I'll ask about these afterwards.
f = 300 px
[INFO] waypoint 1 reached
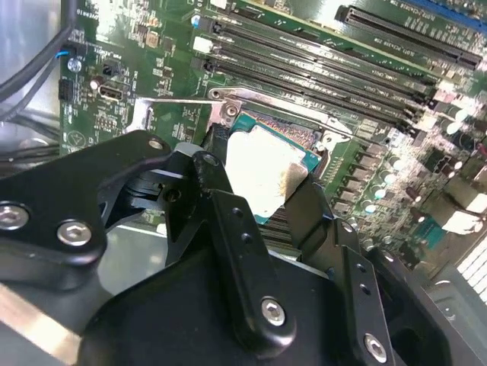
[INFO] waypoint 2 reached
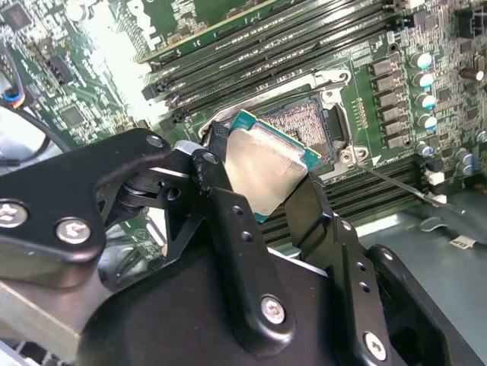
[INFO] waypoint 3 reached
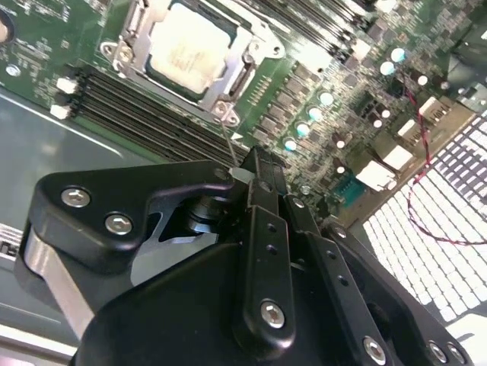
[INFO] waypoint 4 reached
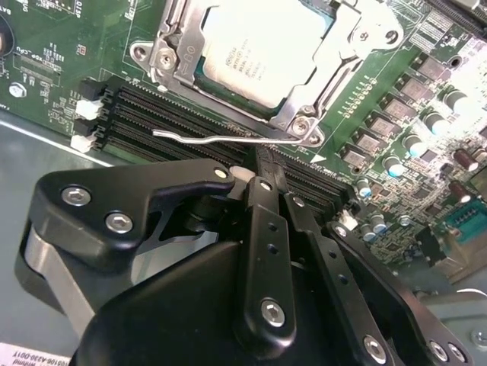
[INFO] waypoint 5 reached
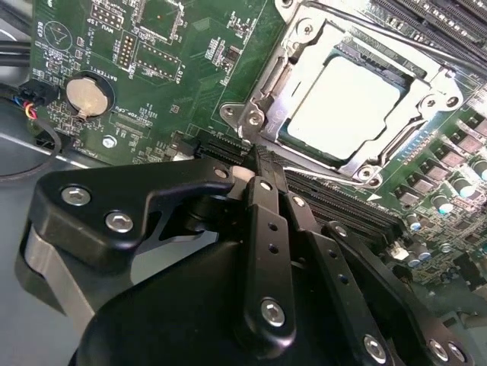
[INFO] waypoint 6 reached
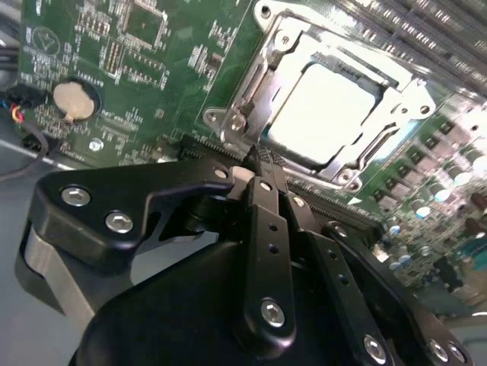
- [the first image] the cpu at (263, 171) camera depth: 14.4 centimeters.
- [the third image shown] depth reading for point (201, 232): 10.8 centimeters.
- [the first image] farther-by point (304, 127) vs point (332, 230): 9.1 centimeters.
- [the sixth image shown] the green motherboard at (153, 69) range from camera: 14.6 centimeters.
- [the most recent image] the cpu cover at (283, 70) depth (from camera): 13.8 centimeters.
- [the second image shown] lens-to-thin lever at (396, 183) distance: 21.7 centimeters.
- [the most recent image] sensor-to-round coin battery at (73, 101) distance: 15.1 centimeters.
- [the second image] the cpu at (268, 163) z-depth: 14.2 centimeters.
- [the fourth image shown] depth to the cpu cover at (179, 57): 13.1 centimeters.
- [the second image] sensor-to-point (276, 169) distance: 14.4 centimeters.
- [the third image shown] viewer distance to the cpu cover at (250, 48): 18.8 centimeters.
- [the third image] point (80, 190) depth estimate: 7.3 centimeters.
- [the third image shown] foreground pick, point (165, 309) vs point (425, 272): Point (165, 309).
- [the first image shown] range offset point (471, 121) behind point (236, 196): 11.4 centimeters.
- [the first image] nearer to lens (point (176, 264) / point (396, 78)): Point (176, 264).
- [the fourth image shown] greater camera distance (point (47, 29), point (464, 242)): Point (464, 242).
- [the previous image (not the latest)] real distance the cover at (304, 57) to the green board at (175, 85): 6.2 centimeters.
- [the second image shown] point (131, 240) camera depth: 24.5 centimeters.
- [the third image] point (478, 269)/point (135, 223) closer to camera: Point (135, 223).
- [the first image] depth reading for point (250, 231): 8.1 centimeters.
